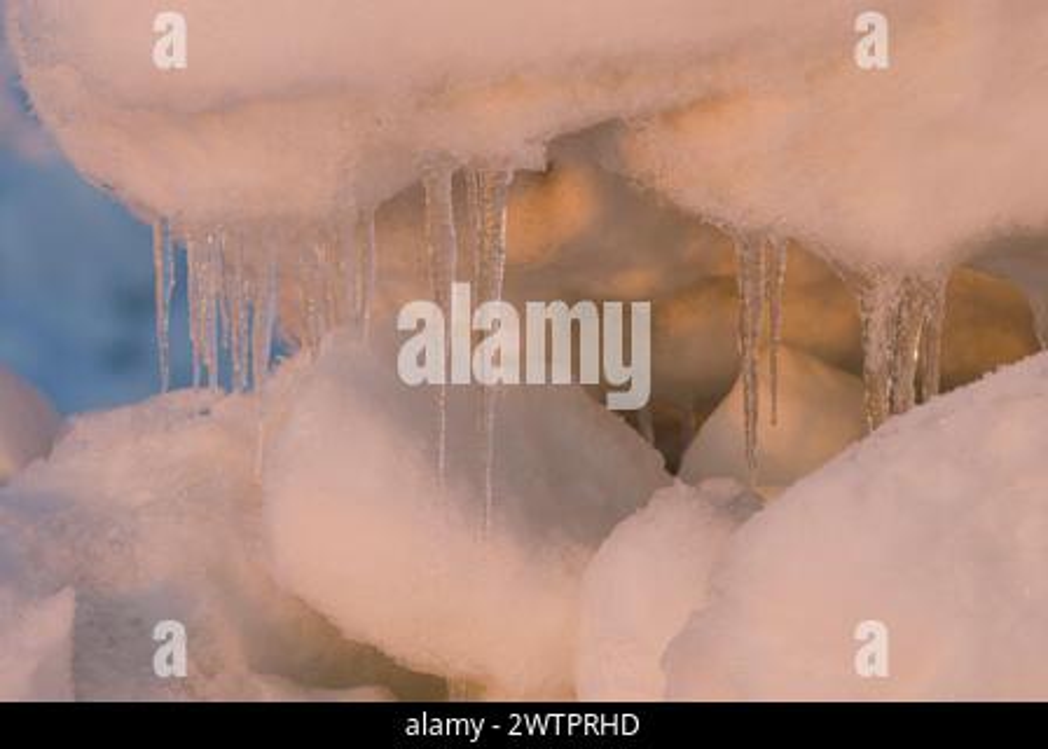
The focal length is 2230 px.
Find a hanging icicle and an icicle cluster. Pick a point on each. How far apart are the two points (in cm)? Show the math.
Hanging icicle: at (490, 291), depth ≈ 129.7 cm
Icicle cluster: at (328, 289), depth ≈ 138.5 cm
Offset in the image plane ≈ 10.2 cm
Depth offset = 138.5 − 129.7 = 8.8 cm
Distance = √(offset in the image plane² + depth offset²) = √(10.2² + 8.8²) = 13.5 cm
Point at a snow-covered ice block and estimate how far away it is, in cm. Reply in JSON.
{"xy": [438, 537], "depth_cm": 136.9}
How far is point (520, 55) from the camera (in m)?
1.219
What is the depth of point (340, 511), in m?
1.377
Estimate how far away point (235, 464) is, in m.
1.555
